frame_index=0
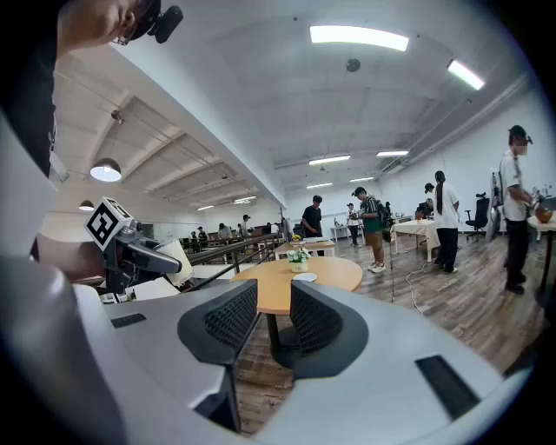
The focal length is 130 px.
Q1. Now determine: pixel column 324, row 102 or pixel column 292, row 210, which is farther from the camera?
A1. pixel column 292, row 210

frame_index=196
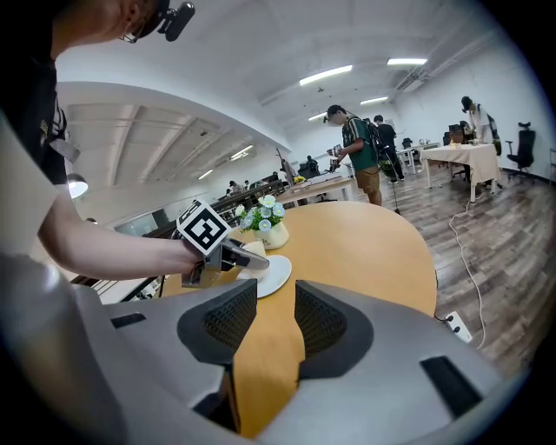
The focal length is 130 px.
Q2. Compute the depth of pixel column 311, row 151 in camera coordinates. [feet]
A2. 18.0

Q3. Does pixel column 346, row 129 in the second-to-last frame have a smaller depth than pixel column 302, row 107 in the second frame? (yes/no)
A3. Yes

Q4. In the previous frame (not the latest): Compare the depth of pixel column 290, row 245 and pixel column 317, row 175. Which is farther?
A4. pixel column 317, row 175

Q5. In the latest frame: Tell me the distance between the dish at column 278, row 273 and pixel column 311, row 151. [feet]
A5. 20.8

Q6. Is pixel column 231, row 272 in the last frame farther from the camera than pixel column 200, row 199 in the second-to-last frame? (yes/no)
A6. No

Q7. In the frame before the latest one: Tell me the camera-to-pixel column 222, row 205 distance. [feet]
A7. 19.4

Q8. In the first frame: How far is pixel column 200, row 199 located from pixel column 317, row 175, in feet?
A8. 19.0

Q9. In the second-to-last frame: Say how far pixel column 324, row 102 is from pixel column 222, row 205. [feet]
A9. 17.9

